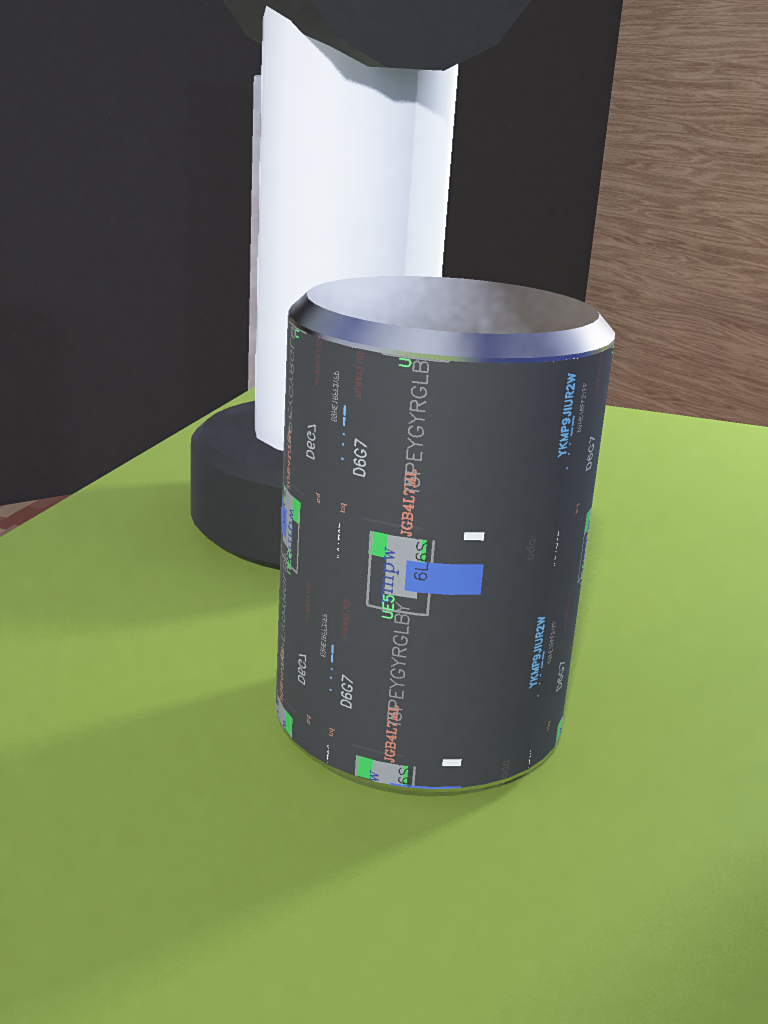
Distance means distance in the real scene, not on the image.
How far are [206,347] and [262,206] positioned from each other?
2.838 meters

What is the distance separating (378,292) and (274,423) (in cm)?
13.2

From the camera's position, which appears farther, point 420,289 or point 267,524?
point 267,524

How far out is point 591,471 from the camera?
251 millimetres

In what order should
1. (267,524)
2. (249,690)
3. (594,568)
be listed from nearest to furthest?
(249,690) → (267,524) → (594,568)

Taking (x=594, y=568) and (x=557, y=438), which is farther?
(x=594, y=568)

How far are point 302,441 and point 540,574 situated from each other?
60 millimetres

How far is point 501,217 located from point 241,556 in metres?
3.412

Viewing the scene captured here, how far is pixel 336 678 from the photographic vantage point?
25.5 cm

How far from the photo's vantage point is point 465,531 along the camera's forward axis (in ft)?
0.772

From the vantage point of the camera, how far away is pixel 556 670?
0.868 ft

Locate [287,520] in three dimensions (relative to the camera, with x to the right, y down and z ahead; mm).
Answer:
(-22, 2, 261)

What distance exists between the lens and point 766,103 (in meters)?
3.278

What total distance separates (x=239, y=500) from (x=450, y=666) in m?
0.145

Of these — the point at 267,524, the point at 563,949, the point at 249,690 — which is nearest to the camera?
the point at 563,949

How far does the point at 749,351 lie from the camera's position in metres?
3.465

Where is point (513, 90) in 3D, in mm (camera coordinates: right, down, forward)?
(402, -1307, 3487)

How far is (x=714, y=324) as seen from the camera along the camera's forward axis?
3553 mm

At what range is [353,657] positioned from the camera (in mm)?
251

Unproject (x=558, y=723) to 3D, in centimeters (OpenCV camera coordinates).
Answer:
(4.3, 5.2, 27.7)

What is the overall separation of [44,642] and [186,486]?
136 millimetres

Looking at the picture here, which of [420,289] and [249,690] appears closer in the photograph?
[420,289]

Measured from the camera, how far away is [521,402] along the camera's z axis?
0.227 metres
